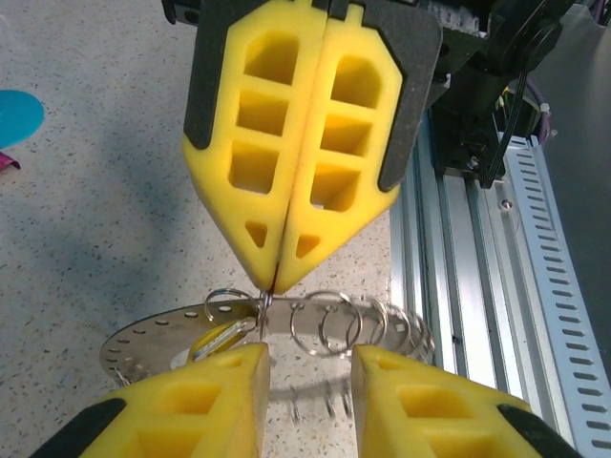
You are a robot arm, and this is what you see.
From where this photo was taken, how far away is the surface at [39, 378]? Tell me briefly.
The z-distance from the camera to the surface at [39, 378] is 0.236 meters.
From the camera's point of view, is the surface at [496, 37] more than 0.6 meters away? Yes or no?
no
distance camera the surface at [407, 199]
Tell me briefly.
The distance from the camera to the surface at [407, 199] is 0.345 meters.
How far does the surface at [129, 86] lie from the point of view of this shot? Tell me briefly.
The z-distance from the camera to the surface at [129, 86] is 0.377 meters.
How far from the camera would you say the surface at [495, 162] is? Tell me briefly.
Looking through the camera, the surface at [495, 162] is about 0.357 meters away.
please estimate depth for the surface at [153, 92]
Tell me briefly.
Relative to the camera, the surface at [153, 92] sits at a depth of 0.377 meters.
In this picture, how far from the camera is the surface at [208, 408]? Tell me briefly.
From the lens, the surface at [208, 408] is about 0.073 meters away.
